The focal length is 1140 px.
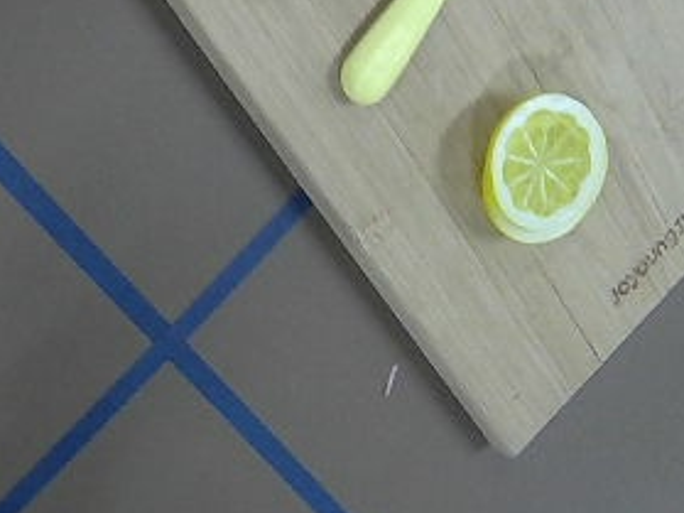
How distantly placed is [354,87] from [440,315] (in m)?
0.116

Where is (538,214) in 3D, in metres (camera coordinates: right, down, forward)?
(0.083, -0.018, 0.495)

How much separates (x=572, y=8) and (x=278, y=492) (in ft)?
0.805

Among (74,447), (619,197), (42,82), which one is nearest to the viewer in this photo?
(42,82)

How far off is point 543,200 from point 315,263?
0.101m

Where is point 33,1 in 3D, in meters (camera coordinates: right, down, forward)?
(-0.109, -0.090, 0.391)

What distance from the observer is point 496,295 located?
520 millimetres

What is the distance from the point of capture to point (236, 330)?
470mm

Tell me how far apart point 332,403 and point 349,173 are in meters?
0.107

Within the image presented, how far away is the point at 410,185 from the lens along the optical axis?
0.480 meters

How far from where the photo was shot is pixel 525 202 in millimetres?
490

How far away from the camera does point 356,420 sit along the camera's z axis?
51.4 cm

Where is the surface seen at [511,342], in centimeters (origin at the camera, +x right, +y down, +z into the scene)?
(7.6, 3.8, 53.1)

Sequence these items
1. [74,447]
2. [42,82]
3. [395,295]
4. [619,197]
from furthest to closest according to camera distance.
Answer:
[619,197] → [395,295] → [74,447] → [42,82]

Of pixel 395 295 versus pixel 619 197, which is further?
pixel 619 197

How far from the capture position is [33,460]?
1.437 ft

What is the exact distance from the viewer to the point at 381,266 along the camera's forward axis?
483 mm

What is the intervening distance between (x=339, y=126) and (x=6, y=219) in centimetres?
13.6

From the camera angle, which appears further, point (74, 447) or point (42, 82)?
point (74, 447)

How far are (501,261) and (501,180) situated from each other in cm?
5.0

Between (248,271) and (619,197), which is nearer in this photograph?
(248,271)

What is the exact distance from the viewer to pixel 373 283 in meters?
0.497

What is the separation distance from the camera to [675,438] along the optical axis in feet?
2.050
